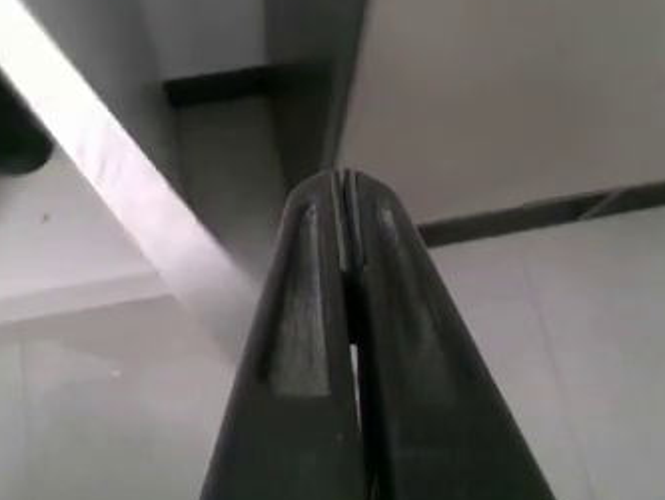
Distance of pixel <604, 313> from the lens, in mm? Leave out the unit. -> 1018
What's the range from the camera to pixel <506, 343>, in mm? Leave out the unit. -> 986
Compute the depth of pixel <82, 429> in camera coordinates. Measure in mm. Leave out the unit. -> 890
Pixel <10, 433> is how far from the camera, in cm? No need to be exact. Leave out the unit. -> 88
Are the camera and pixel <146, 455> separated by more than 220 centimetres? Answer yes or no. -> No.
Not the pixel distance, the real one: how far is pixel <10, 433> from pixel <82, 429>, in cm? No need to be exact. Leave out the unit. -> 10
